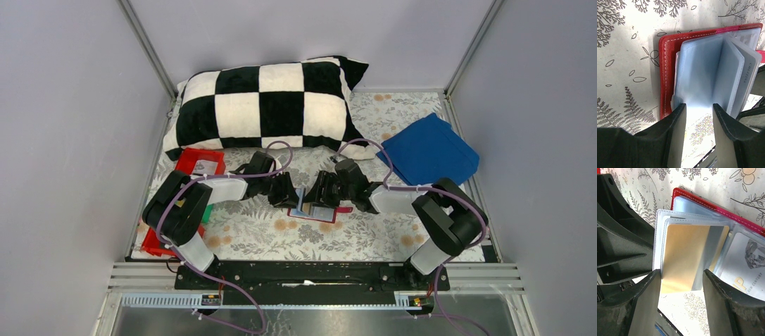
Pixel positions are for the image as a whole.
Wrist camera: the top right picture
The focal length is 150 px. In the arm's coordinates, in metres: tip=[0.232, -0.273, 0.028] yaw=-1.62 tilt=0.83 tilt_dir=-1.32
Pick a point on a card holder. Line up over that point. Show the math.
Card holder: at (666, 70)
Going straight down, the gripper lands at: (692, 99)
Error right in the picture ~ -0.022 m
Error up in the picture ~ 0.044 m
Picture right, in the arm's axes = (cos(yaw), sin(yaw)) = (cos(-1.62), sin(-1.62)) = (-0.049, -0.999)
Picture up, in the arm's axes = (-sin(yaw), cos(yaw)) = (0.999, -0.049)
Move = error right * picture right + error up * picture up = -0.022 * (-0.049, -0.999) + 0.044 * (0.999, -0.049) = (0.045, 0.020) m
Target = tip + move = (0.232, -0.273) + (0.045, 0.020) = (0.277, -0.253) m
Distance to move = sqrt(0.045**2 + 0.020**2) = 0.049 m
Already lined up (within 0.02 m)? 0.049 >= 0.02, so no
